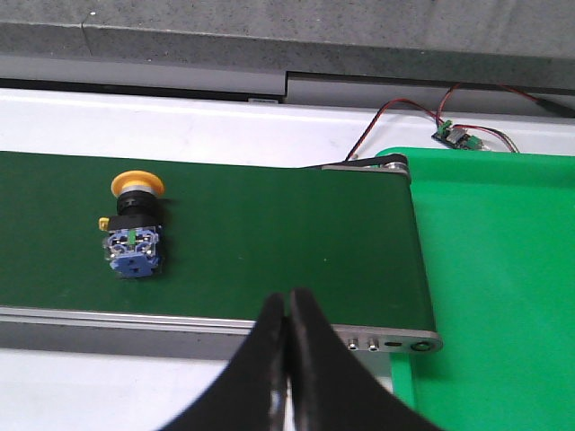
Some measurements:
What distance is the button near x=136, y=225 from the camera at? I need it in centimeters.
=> The camera is 30.7 centimeters from the button near x=136, y=225.
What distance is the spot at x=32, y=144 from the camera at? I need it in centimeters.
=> The camera is 49.1 centimeters from the spot at x=32, y=144.
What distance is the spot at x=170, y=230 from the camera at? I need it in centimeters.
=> The camera is 34.3 centimeters from the spot at x=170, y=230.
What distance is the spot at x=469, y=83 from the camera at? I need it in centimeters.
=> The camera is 50.9 centimeters from the spot at x=469, y=83.
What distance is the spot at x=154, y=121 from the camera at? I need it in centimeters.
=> The camera is 52.6 centimeters from the spot at x=154, y=121.
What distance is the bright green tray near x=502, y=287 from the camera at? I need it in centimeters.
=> The camera is 39.3 centimeters from the bright green tray near x=502, y=287.
